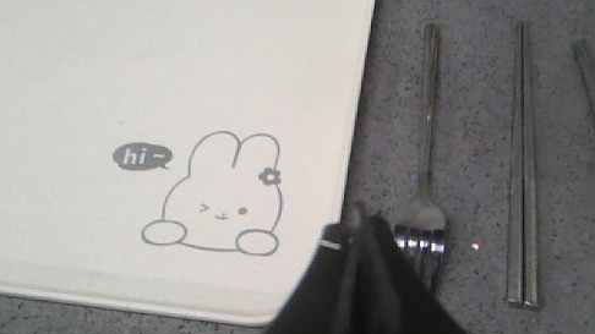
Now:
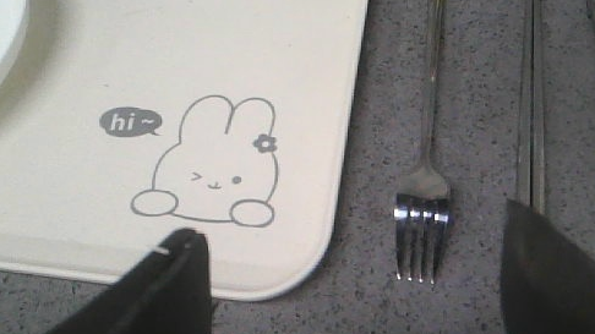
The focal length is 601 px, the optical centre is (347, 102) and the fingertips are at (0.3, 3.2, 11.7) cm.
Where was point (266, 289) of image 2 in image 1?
[269, 314]
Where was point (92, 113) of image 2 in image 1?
[106, 148]
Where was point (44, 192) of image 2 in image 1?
[59, 222]
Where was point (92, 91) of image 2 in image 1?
[106, 128]
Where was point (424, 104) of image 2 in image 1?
[421, 140]
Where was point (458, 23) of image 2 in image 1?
[452, 65]
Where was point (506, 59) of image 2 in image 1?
[498, 98]
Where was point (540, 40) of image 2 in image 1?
[530, 81]
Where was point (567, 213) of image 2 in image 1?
[558, 242]
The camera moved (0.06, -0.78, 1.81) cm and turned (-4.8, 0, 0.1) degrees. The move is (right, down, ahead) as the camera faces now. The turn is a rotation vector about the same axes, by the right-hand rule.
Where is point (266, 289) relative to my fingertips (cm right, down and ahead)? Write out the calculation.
In image 1: (269, 314)
Lens distortion: small
Without the rotation = (269, 314) rotated by (4.8, 0, -0.1) degrees = (271, 259)
Shift in y = 259 - 289 = -30 px
Pixels from centre = 259 - 102 = 157 px
Depth = (focal length · move down - pixels from centre · move ahead) / shift = (601 · (-0.78) - 157 · 1.81) / (-30) = (-468.78 - 284.17) / (-30) = -752.95 / (-30) = 25.1 cm
Right of the camera = (x - centre x) · depth / focal length = (266 - 347) · 25.1 / 601 = -3.4 cm
Down from the camera = (y - centre y) · depth / focal length = (289 - 102) · 25.1 / 601 = 7.8 cm
Offset = (right, down, depth) - fingertips = (-3.4, 7.8, 25.1) - (0.3, 3.2, 11.7) = (-3.7, 4.6, 13.4) cm
Between the fingers? no
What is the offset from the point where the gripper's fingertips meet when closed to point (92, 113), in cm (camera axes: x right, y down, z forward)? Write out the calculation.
In image 1: (106, 148)
Lens distortion: small
Without the rotation = (106, 148) rotated by (4.8, 0, -0.1) degrees = (107, 98)
Shift in x = 107 - 92 = 15 px
Pixels from centre = 107 - 347 = -240 px
Depth = (focal length · move right - pixels from centre · move ahead) / shift = (601 · 0.06 - (-240) · 1.81) / 15 = (36.06 - (-434.4)) / 15 = 470.46 / 15 = 31.4 cm
Right of the camera = (x - centre x) · depth / focal length = (92 - 347) · 31.4 / 601 = -13.3 cm
Down from the camera = (y - centre y) · depth / focal length = (113 - 102) · 31.4 / 601 = 0.6 cm
Offset = (right, down, depth) - fingertips = (-13.3, 0.6, 31.4) - (0.3, 3.2, 11.7) = (-13.6, -2.6, 19.7) cm
Between the fingers? no
